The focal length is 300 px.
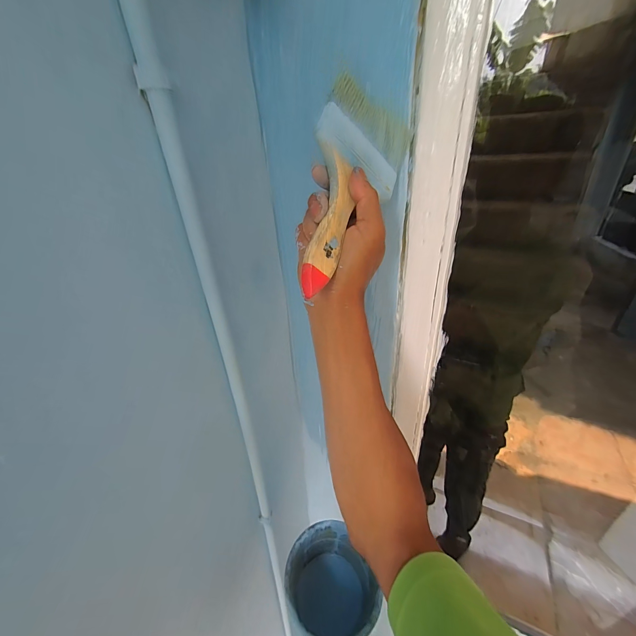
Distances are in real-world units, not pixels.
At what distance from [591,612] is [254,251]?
1749 millimetres

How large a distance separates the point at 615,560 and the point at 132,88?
6.374 feet

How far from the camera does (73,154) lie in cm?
22.5

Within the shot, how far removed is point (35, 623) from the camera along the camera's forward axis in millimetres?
268

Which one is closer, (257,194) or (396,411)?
(257,194)

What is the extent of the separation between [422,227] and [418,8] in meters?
0.179

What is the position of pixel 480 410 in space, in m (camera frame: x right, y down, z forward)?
(0.887, 0.508, 1.637)

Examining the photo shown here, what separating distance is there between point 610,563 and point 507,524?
0.348 metres

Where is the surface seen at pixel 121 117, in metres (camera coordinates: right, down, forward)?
(-0.150, -0.154, 0.229)

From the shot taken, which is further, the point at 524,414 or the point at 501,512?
the point at 524,414

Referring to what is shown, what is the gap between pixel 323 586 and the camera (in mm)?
515

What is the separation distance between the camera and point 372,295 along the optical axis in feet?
1.291

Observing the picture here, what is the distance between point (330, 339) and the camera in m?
0.273

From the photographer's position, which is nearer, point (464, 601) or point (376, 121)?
point (464, 601)

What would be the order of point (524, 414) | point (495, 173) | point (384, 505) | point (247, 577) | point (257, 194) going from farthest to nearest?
point (495, 173), point (524, 414), point (247, 577), point (257, 194), point (384, 505)

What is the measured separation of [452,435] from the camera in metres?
1.360

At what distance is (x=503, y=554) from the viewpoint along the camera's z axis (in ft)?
4.246

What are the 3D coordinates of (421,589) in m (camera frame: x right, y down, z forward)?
(0.079, 0.208, 0.229)

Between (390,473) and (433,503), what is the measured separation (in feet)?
4.948

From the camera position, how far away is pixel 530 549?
1269mm

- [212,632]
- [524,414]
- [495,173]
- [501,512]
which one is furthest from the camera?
[495,173]

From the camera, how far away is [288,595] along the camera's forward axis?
41.9cm

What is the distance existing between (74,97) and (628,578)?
1969 millimetres
